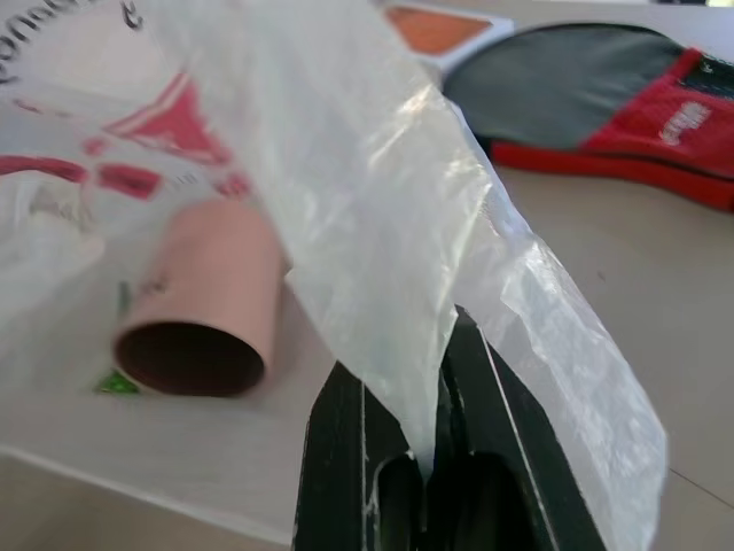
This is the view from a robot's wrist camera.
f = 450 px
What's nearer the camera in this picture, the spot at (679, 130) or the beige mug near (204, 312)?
the beige mug near (204, 312)

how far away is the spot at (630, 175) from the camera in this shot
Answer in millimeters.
292 millimeters

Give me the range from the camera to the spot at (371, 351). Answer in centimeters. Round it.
7 centimeters

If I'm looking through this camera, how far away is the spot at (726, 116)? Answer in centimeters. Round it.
28 centimeters

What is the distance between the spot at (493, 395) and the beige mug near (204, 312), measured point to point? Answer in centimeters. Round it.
17 centimeters

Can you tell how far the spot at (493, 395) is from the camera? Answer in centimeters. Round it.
6 centimeters

